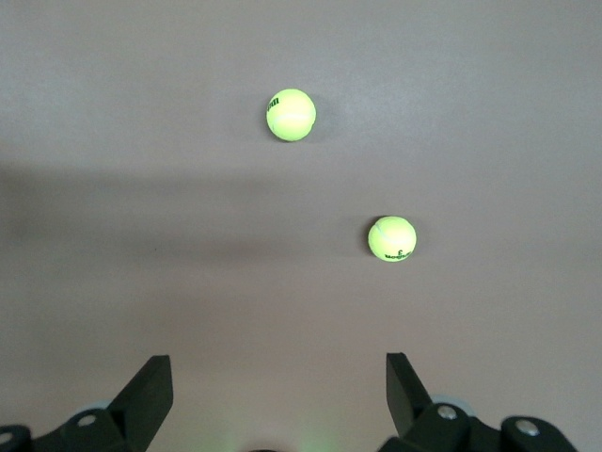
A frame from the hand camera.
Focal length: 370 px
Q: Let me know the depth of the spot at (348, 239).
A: Roughly 57.7 cm.
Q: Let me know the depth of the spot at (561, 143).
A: Roughly 54.7 cm.
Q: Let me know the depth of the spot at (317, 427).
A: Roughly 66.0 cm.
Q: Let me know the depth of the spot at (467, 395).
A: Roughly 65.2 cm.
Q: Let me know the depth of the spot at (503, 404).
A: Roughly 65.8 cm.
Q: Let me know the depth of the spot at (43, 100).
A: Roughly 51.6 cm.
